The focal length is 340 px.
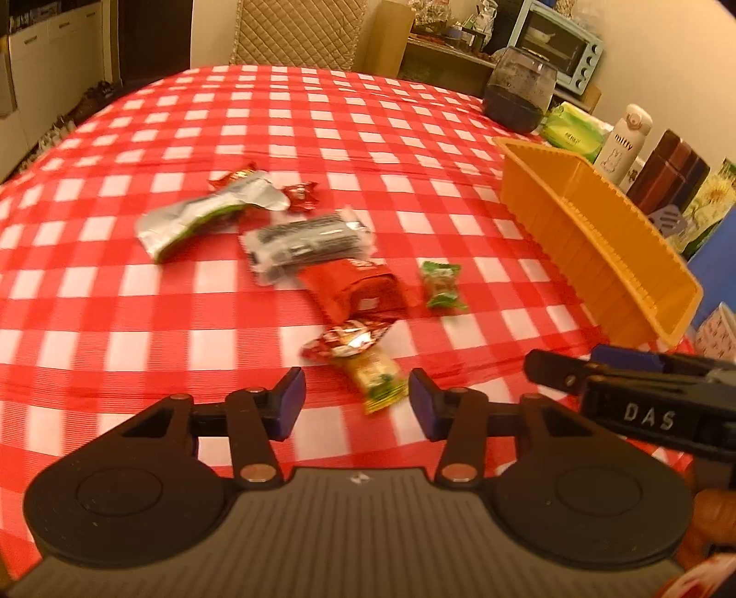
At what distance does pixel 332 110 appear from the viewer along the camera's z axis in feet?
1.372

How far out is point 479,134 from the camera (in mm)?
482

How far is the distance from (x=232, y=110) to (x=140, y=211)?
0.216 m

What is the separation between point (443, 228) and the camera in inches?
11.71

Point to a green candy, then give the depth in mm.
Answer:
(440, 285), 234 mm

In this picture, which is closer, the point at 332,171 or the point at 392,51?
the point at 332,171

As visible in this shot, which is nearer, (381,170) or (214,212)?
(214,212)

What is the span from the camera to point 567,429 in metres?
0.075

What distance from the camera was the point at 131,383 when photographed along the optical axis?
0.511 feet

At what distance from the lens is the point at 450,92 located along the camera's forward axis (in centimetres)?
61.7

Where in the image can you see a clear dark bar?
(306,243)

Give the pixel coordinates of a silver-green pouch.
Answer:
(207, 213)

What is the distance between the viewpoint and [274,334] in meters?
0.198

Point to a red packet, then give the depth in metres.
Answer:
(357, 291), 0.203 metres

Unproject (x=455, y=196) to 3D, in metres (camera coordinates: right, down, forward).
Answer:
(0.099, -0.097, 0.335)

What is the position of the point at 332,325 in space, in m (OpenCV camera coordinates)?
(-0.016, 0.021, 0.211)

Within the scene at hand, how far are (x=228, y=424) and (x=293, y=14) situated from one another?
47.54 inches

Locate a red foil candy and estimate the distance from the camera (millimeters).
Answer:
[347,339], 183 millimeters

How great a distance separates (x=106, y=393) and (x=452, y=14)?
1575mm

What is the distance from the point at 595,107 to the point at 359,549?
1.635m

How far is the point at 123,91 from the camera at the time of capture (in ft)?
6.435

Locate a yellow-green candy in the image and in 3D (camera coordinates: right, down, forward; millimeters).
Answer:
(375, 378), at (9, 47, 179)

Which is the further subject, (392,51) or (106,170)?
(392,51)
